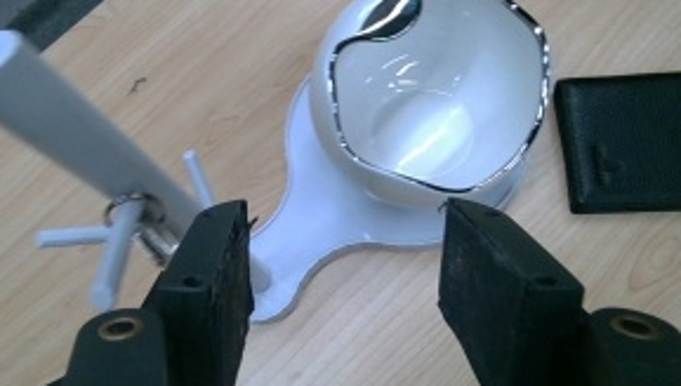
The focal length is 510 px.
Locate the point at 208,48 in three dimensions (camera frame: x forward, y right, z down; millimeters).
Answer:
(420, -110, -120)

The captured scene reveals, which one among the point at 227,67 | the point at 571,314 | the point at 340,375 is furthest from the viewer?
the point at 227,67

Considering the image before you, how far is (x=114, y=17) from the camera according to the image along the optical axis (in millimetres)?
442

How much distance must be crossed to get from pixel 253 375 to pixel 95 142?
0.752 ft

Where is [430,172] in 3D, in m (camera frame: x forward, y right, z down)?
(0.345, 0.058, -0.013)

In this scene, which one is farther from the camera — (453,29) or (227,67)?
(227,67)

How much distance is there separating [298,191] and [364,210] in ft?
0.156

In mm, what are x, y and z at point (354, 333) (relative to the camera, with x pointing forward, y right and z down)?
(330, 9, 91)

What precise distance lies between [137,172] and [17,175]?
308mm

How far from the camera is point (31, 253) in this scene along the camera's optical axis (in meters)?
0.370

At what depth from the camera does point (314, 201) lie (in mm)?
351

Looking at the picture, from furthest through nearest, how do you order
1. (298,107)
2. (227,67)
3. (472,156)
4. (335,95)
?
(227,67) → (298,107) → (472,156) → (335,95)

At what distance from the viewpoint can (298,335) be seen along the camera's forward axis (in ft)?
1.091

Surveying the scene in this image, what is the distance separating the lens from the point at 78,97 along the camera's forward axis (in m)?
0.132

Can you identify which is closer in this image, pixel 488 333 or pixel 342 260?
pixel 488 333

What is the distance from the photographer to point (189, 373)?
0.242 ft

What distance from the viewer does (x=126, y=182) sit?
6.16 inches

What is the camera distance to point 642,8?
39.7 cm

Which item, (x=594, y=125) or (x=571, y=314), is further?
(x=594, y=125)

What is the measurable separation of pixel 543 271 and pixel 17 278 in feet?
1.310

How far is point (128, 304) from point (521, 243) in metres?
0.326

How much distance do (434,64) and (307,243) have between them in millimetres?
149

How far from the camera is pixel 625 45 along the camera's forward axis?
15.24 inches
